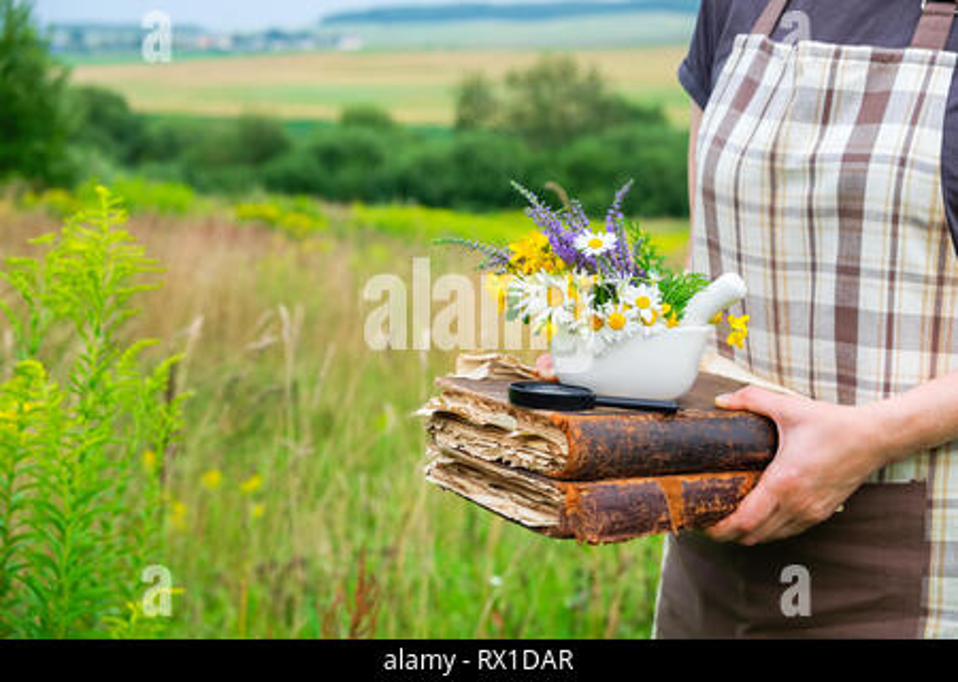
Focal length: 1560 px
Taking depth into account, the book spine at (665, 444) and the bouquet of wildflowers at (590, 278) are 0.16 m apart.
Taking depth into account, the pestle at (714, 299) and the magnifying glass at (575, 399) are 0.18 m apart.
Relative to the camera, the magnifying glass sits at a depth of 1.36 m.
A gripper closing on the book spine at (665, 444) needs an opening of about 0.05 m.
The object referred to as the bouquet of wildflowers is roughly 0.29 m long.
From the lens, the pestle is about 1.44 m away.
